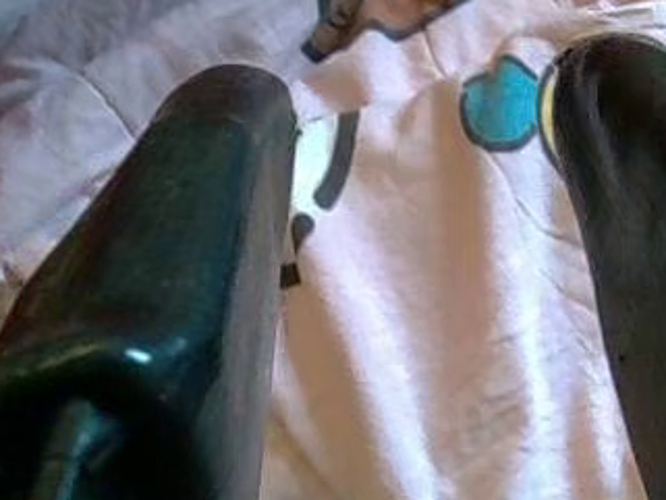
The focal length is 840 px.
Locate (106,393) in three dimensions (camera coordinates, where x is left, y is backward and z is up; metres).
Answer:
(0.017, -0.066, -0.011)

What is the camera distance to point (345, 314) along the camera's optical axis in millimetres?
332

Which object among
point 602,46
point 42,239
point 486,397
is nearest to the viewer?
point 602,46

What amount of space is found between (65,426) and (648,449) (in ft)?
0.175

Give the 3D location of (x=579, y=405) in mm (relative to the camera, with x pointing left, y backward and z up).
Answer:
(-96, -318, -61)

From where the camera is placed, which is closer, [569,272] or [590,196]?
[590,196]

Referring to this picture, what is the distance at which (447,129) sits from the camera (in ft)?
1.164

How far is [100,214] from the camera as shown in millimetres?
69

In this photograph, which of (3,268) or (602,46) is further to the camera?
(3,268)

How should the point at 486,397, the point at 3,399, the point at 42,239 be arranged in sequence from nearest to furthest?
the point at 3,399, the point at 486,397, the point at 42,239

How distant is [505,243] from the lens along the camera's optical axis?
0.332m

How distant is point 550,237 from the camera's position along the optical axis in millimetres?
337

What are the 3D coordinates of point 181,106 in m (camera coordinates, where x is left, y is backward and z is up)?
(0.015, -0.081, 0.014)

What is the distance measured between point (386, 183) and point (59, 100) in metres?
0.173

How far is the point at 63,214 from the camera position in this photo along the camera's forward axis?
1.277 ft

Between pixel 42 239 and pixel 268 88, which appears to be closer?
pixel 268 88

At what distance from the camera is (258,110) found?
3.24 inches

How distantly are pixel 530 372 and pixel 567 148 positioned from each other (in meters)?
0.236

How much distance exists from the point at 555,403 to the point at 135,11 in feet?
0.955

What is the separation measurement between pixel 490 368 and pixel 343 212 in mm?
90

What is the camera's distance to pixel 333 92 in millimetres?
426

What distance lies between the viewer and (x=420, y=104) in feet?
1.223
